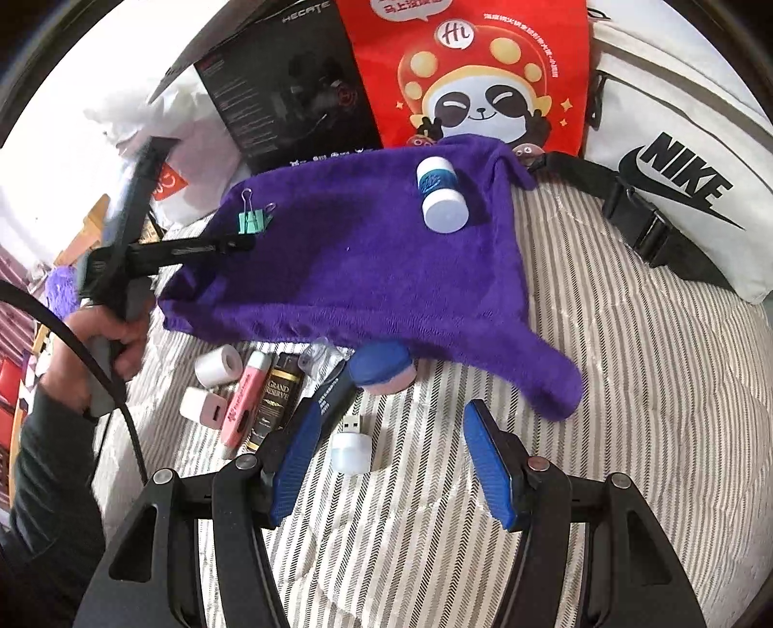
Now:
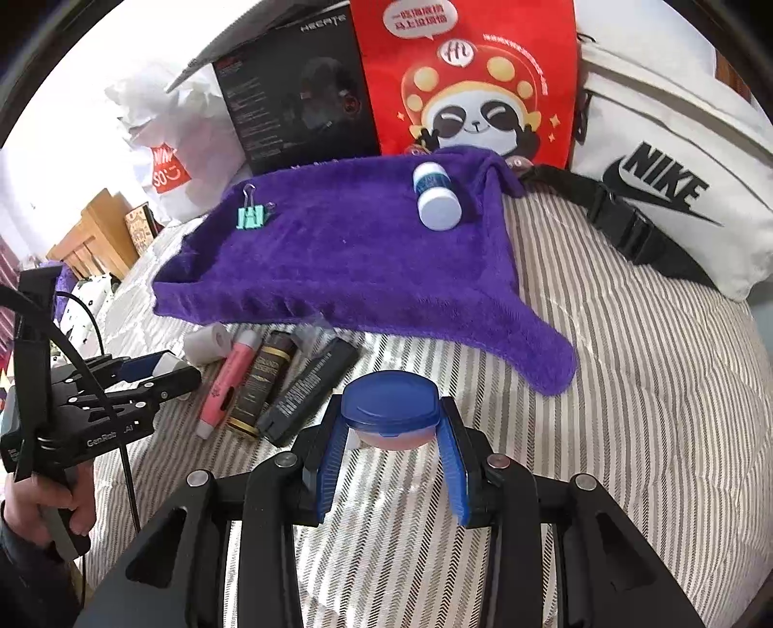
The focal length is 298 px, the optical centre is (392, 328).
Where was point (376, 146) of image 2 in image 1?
[376, 137]
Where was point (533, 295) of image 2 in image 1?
[544, 308]
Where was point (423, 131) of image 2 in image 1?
[424, 120]
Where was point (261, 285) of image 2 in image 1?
[265, 309]
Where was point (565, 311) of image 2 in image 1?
[577, 325]
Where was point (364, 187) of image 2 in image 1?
[366, 183]
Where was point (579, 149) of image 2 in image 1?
[594, 134]
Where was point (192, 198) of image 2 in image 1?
[190, 203]
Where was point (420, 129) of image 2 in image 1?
[421, 118]
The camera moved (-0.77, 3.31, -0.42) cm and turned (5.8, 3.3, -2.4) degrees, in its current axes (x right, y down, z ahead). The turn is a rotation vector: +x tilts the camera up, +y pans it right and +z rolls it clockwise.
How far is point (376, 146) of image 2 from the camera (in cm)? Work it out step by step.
In image 1: (376, 137)
Lens distortion: too large to triangulate
Depth by eye ≈ 32.4 cm
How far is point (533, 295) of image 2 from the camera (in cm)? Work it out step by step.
In image 1: (544, 308)
Lens distortion: too large to triangulate
Depth by eye ≈ 19.8 cm
